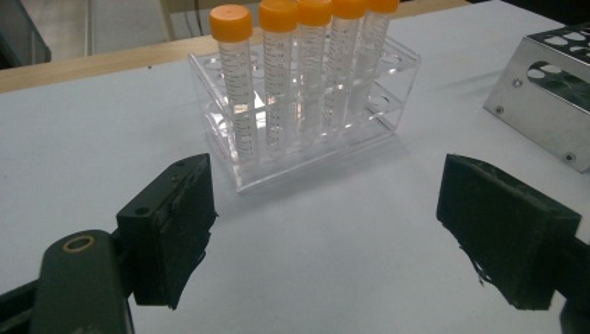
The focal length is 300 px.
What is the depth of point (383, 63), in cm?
22.4
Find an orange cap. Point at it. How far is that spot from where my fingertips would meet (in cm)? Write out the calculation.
Where the fingertips would meet: at (321, 172), depth ≈ 11.2 cm
Orange cap: at (230, 17), depth ≈ 14.6 cm
Ahead = object depth - fingertip depth = 14.6 - 11.2 = 3.4 cm
Right of the fingertips ≈ -4.1 cm
Down from the fingertips ≈ -7.5 cm
Total distance = √(ahead² + right² + down²) = √(3.4² + (-4.1)² + (-7.5)²) = 9.2 cm
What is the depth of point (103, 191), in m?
0.22
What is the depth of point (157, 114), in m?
0.29
